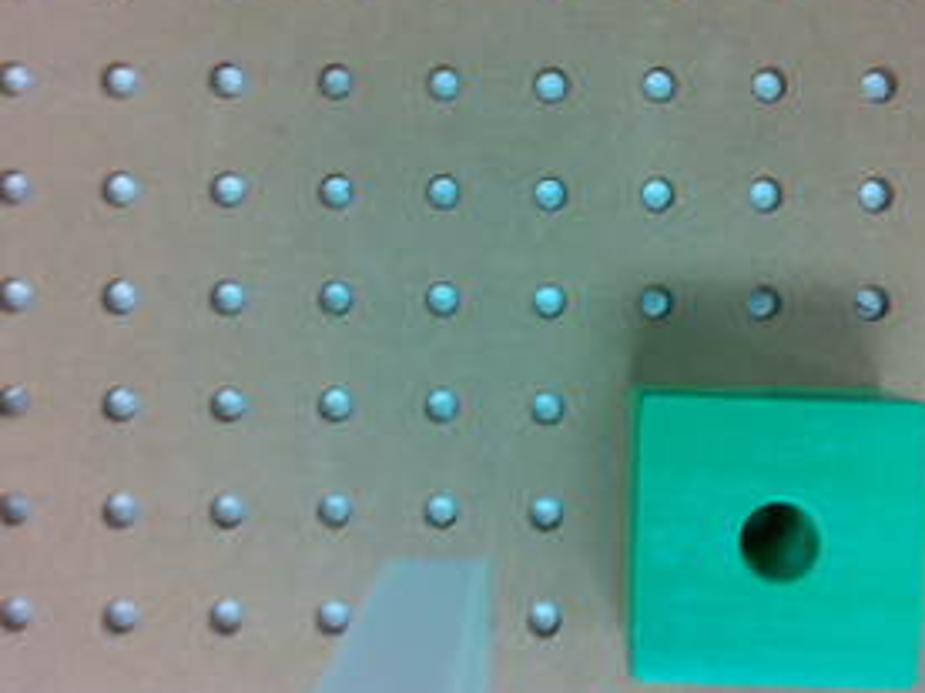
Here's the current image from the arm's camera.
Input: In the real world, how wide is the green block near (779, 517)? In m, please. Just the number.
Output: 0.060
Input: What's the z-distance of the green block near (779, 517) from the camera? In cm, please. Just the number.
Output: 23.4
